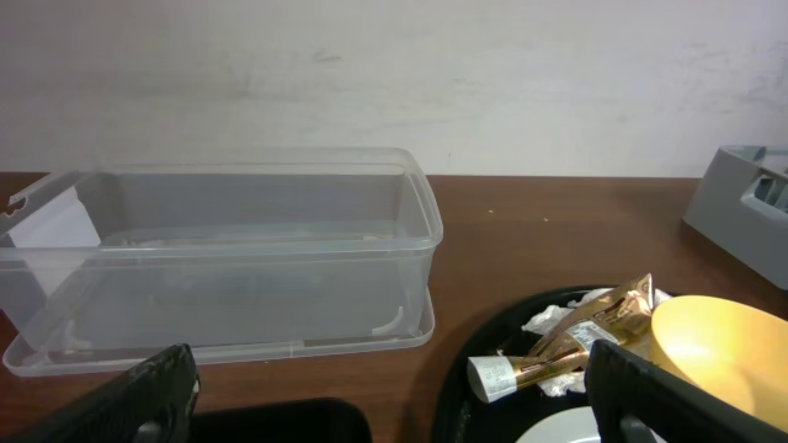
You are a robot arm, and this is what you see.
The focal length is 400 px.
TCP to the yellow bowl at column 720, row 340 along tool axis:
170 millimetres
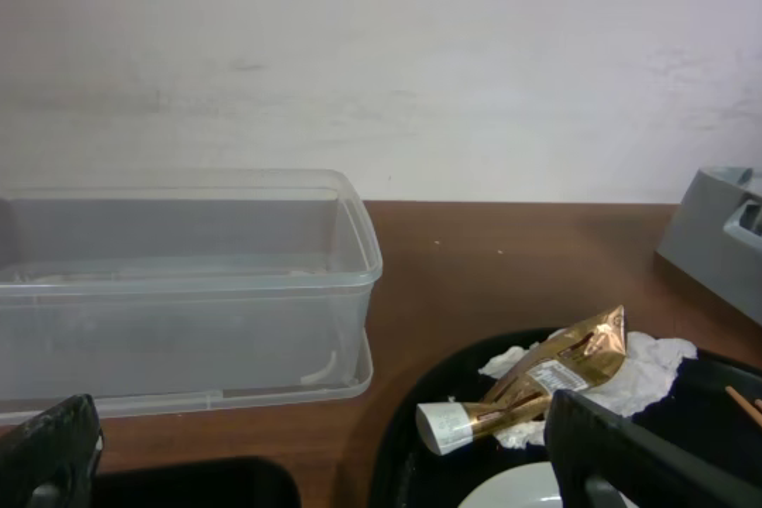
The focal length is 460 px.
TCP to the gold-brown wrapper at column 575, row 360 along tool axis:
170 millimetres
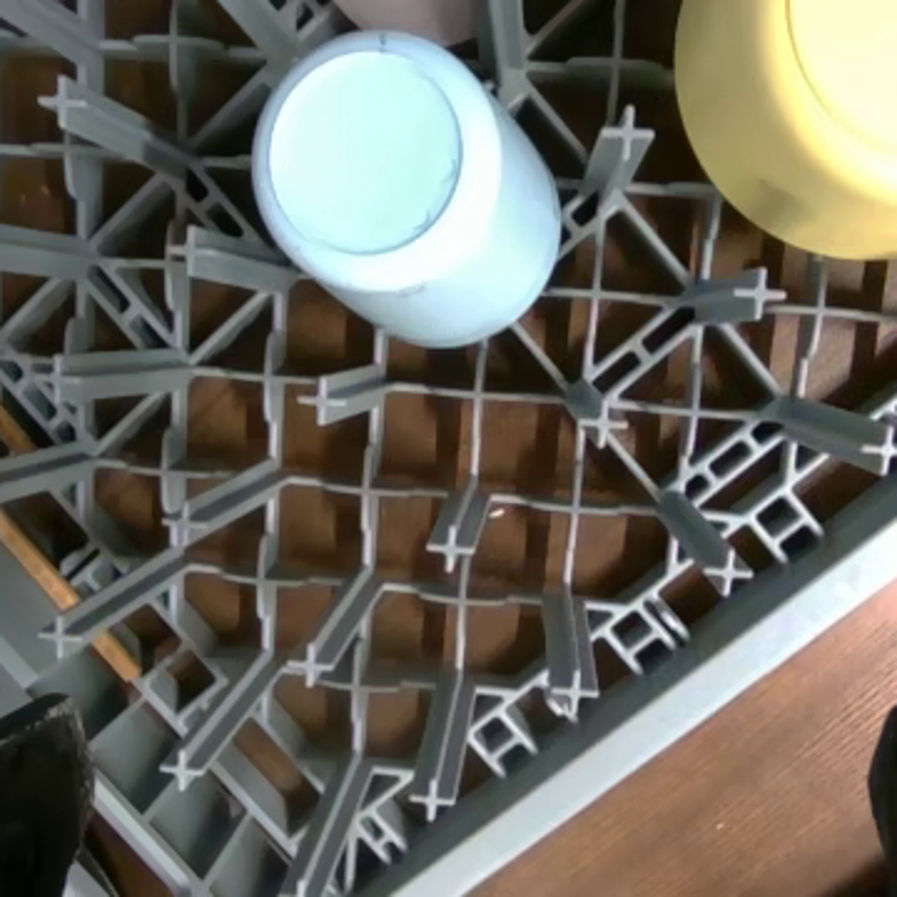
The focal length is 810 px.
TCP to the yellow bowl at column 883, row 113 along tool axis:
134 millimetres
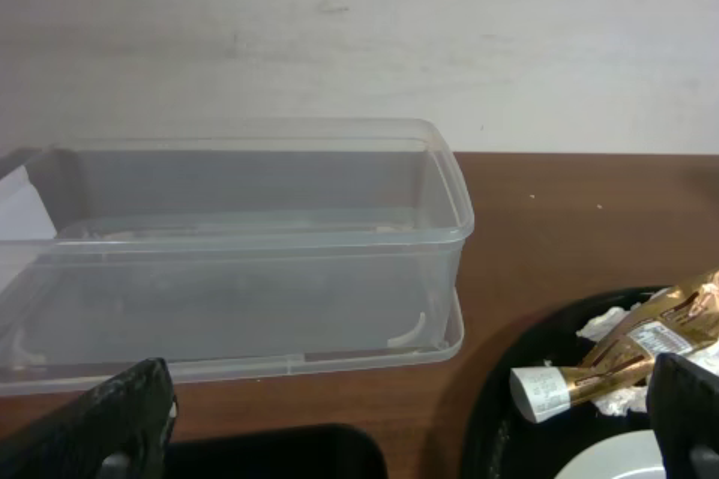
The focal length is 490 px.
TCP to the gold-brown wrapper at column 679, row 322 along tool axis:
171 millimetres
